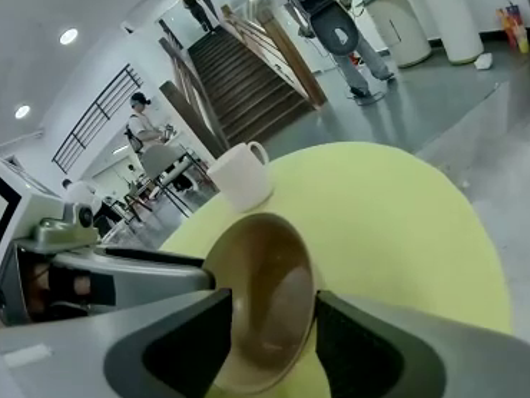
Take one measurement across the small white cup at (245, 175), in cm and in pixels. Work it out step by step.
Actual size ≈ 9.5 cm
Edge pixels: (229, 151), (262, 201)
Apparent size = √((262 - 229)² + (201 - 151)²) = 60 px
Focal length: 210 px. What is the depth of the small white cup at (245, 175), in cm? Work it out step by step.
Depth = focal length × actual size / apparent size = 210 × 9.5 / 60 = 33.2 cm
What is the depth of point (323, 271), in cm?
18.2
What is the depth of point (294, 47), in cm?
210.8
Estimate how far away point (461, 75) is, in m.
1.03
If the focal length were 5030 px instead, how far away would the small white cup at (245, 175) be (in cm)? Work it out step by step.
Depth = focal length × actual size / apparent size = 5030 × 9.5 / 60 = 796.4 cm
